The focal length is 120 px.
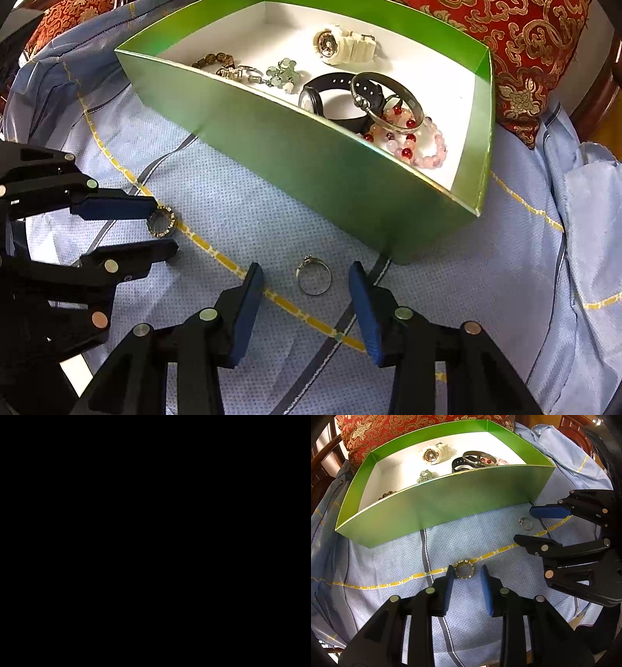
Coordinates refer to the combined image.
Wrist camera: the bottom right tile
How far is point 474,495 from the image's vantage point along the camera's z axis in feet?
0.379

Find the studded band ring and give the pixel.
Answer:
(464, 572)

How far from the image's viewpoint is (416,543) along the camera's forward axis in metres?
0.141

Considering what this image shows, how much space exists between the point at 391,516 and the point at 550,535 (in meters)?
0.195

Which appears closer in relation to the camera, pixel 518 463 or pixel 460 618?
pixel 460 618

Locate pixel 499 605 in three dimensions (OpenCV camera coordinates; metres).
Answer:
(0.022, 0.044, 0.067)

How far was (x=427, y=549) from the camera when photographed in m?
0.138

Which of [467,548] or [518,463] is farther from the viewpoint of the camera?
[518,463]

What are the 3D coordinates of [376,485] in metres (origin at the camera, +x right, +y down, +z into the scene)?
(-0.186, -0.110, 0.177)

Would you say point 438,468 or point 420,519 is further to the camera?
point 438,468

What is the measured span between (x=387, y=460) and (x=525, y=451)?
0.921ft

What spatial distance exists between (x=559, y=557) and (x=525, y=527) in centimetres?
7.5

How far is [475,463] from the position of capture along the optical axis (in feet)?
0.506

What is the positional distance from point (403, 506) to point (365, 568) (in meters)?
0.122

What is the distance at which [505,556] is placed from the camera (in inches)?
5.15

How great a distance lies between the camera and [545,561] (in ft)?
0.283

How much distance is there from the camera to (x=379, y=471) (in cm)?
18.9

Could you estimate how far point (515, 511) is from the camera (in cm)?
15.2
